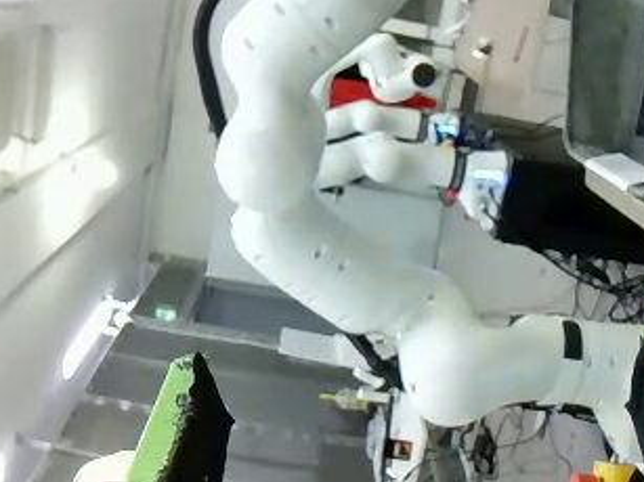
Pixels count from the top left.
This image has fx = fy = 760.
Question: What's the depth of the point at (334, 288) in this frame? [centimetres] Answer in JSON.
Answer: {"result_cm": 80.2}

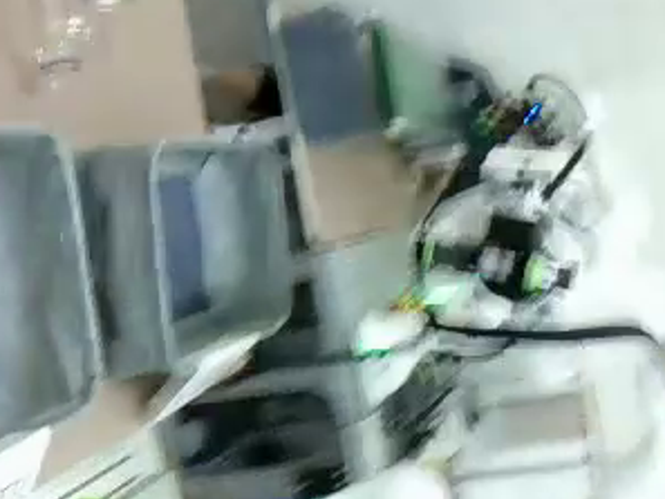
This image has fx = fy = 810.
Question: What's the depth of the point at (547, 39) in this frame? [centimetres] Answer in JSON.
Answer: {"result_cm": 265.1}

